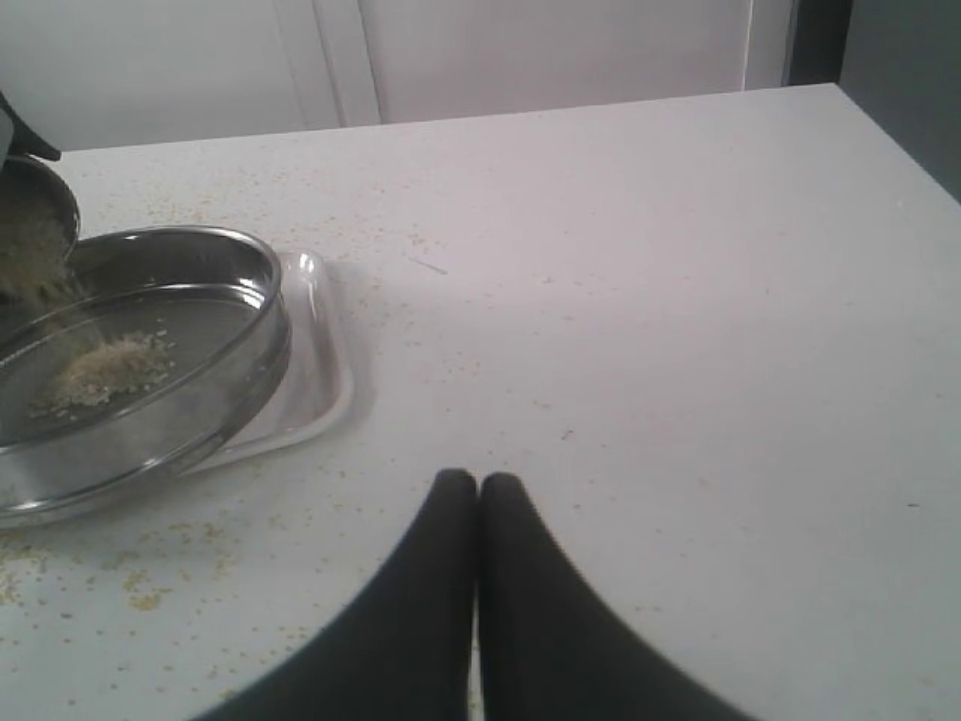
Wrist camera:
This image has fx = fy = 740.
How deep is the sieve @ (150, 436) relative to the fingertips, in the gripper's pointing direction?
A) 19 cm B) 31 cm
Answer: A)
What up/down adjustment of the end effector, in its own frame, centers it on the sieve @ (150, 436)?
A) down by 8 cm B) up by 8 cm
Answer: A)
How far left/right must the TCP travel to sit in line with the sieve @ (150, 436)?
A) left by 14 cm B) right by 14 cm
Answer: A)
